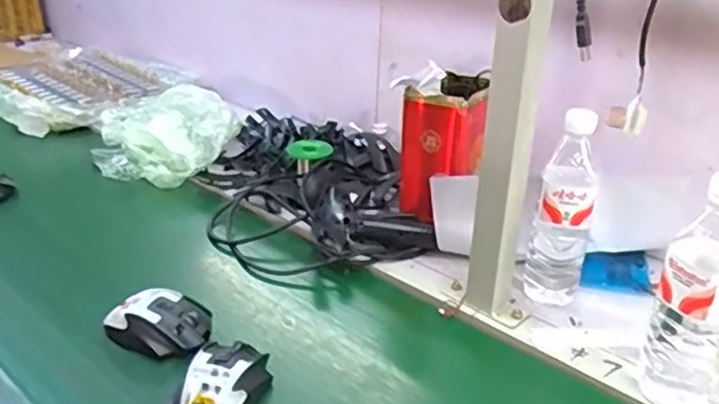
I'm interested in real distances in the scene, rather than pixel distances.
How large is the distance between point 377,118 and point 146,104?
1.313ft

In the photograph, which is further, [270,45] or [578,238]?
[270,45]

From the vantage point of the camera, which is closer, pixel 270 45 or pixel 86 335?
pixel 86 335

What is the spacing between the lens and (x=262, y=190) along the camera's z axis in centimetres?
98.6

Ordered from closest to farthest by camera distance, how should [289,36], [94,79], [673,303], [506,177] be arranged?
1. [673,303]
2. [506,177]
3. [94,79]
4. [289,36]

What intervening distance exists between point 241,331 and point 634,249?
19.50 inches

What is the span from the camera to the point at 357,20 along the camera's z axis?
140.3 cm

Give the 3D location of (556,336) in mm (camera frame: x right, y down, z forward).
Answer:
(213, 146, 732)

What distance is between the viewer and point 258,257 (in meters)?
0.88

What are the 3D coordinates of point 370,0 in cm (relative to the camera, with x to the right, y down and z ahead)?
(2.2, -39.8, 133.9)

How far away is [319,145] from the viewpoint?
3.356ft

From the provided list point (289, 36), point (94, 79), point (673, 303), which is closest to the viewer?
point (673, 303)

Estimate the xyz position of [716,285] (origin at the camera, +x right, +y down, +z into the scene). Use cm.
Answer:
(29.9, 7.0, 56.7)

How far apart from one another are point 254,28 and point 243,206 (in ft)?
2.52

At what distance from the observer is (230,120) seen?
1140 millimetres

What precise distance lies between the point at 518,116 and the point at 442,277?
0.26 m

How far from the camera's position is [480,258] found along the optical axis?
29.70 inches

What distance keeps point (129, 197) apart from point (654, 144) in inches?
30.37

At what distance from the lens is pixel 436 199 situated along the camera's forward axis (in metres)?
0.83

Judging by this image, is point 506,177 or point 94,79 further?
point 94,79

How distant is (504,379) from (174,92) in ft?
2.49

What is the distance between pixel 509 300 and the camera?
2.569ft

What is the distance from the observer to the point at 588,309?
31.07 inches
